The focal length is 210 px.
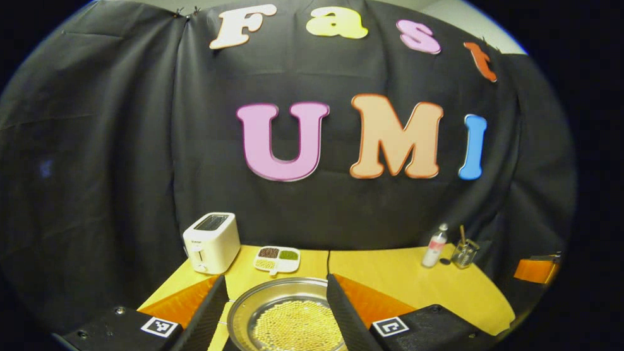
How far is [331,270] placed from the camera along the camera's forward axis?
0.592m

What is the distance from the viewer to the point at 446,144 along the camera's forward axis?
633 millimetres

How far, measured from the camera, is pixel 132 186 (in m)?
0.481

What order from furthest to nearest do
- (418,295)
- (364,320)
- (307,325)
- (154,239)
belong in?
1. (154,239)
2. (418,295)
3. (307,325)
4. (364,320)

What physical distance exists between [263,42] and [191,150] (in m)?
0.553

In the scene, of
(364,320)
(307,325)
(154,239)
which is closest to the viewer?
(364,320)

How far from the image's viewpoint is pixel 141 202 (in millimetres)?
518

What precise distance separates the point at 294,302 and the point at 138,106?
0.851m

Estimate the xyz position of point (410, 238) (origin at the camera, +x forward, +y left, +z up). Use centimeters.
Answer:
(71.2, -40.6, -27.2)

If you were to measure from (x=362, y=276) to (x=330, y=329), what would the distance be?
28.3cm

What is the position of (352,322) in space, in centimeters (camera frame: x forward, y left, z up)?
(7.7, -2.5, -8.4)

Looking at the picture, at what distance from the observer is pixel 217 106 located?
633 mm

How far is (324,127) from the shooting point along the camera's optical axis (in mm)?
629

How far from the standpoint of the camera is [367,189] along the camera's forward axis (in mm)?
668

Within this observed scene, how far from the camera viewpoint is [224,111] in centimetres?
63.7

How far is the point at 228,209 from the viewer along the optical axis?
0.699m

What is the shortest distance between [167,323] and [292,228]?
26.44 inches

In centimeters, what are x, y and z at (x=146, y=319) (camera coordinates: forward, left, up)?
(4.4, 7.2, -7.5)

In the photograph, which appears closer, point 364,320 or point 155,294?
point 364,320

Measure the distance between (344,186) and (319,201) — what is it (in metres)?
0.102

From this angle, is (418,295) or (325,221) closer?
(418,295)

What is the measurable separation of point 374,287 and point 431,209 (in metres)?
0.401

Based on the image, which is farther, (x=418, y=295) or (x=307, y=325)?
(x=418, y=295)
